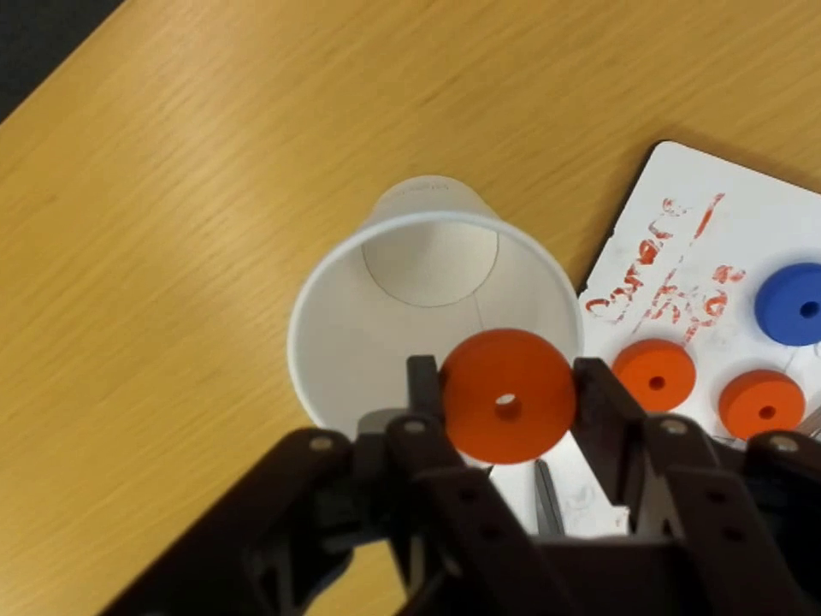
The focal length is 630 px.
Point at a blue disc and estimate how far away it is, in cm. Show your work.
Location: (793, 300)
Edges: (803, 263), (803, 346)
Span in the image = 346 - 263 = 83 px
True span ≈ 3.7 cm
Distance from the camera = focal length × true span / span in the image = 630 × 3.7 / 83 = 28.1 cm
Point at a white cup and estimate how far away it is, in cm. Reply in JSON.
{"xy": [357, 342], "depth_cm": 23.7}
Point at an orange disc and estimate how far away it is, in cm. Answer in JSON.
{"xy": [506, 364], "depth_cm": 16.1}
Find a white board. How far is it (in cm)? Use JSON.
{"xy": [750, 205], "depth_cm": 26.4}
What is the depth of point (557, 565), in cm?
9.0
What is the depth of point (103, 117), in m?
0.27
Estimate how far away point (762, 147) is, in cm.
26.1
